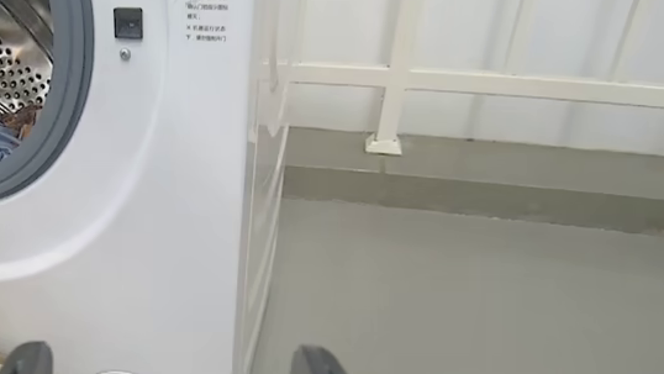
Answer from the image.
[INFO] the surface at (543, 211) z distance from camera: 1.29 metres
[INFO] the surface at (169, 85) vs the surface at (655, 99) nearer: the surface at (169, 85)
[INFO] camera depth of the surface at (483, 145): 1.39 metres
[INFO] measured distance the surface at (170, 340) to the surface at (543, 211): 0.94 metres
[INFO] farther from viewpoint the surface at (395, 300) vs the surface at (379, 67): the surface at (379, 67)
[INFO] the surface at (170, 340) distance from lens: 0.52 metres
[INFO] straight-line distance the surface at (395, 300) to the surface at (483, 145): 0.54 metres
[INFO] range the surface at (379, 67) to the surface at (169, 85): 0.84 metres
